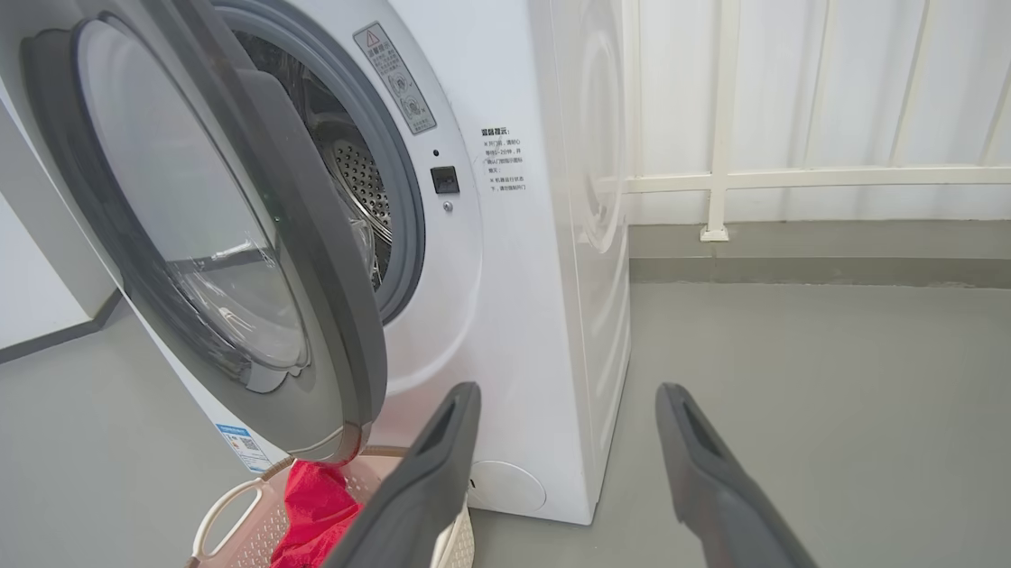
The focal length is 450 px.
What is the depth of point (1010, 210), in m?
0.954
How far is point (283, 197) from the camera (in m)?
0.212
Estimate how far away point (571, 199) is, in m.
0.382
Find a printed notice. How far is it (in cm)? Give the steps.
Position in the image: (504, 165)
Edges: (500, 127), (506, 191)
Span in pixels = √((506 − 500)² + (191 − 127)²) = 64 px
Physical span ≈ 4.4 cm
Depth = focal length × physical span / span in pixels = 450 × 4.4 / 64 = 30.9 cm
